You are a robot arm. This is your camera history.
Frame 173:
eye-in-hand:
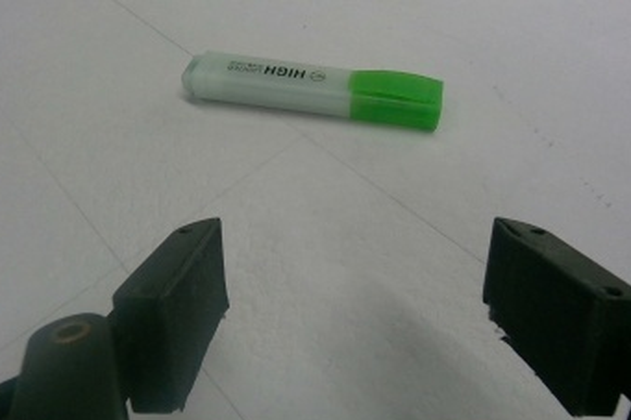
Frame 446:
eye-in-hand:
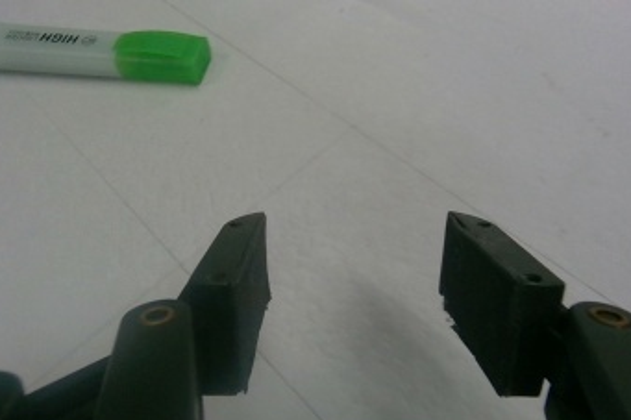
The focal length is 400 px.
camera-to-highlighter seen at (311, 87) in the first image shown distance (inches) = 7.1
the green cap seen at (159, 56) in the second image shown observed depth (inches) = 7.3
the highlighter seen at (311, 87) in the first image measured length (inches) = 4.7
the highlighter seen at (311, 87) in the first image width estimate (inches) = 0.9
